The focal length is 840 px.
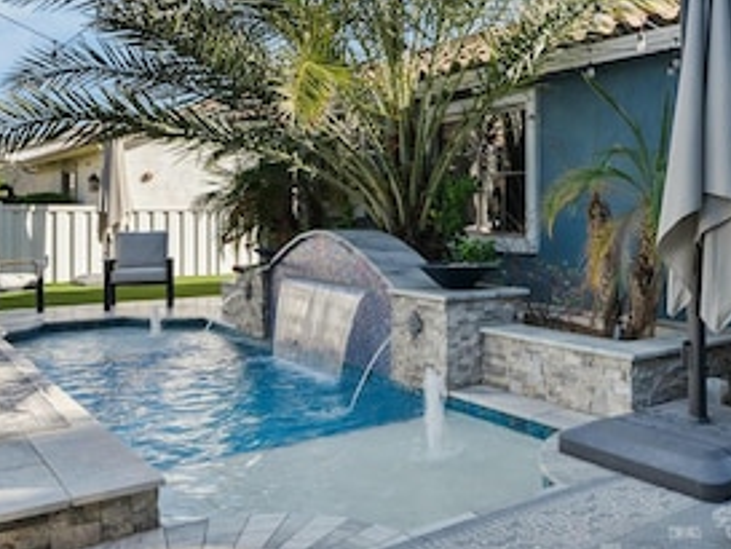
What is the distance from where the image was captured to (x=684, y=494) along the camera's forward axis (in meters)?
4.84

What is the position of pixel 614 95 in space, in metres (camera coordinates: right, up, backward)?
(2.80, 2.03, -9.09)

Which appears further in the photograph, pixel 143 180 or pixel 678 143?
pixel 143 180

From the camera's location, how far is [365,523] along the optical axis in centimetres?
541

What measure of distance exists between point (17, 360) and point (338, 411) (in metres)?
3.20

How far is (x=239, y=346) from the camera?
41.3ft

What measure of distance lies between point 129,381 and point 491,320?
14.3 ft

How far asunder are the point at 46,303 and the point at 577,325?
11.2 m

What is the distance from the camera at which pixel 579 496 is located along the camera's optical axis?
4.98 meters

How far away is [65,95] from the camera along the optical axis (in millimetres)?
10303

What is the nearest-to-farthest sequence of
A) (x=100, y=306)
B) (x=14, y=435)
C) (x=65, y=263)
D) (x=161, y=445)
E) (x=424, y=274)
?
1. (x=14, y=435)
2. (x=161, y=445)
3. (x=424, y=274)
4. (x=100, y=306)
5. (x=65, y=263)

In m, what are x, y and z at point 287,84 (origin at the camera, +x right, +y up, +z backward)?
(-0.82, 2.11, -9.52)

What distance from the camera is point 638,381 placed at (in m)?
6.78

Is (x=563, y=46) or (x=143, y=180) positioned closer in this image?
(x=563, y=46)

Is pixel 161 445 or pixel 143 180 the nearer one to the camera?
pixel 161 445

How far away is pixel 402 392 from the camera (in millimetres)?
9081

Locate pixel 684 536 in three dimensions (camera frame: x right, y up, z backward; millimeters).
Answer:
(1653, -1370, -4288)

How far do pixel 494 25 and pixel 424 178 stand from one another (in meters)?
2.15

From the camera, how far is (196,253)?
22.0m

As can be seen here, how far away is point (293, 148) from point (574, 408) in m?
5.26

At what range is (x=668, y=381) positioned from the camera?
6.93m

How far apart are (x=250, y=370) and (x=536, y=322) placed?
3.78 m

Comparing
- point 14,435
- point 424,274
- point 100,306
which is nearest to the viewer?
point 14,435
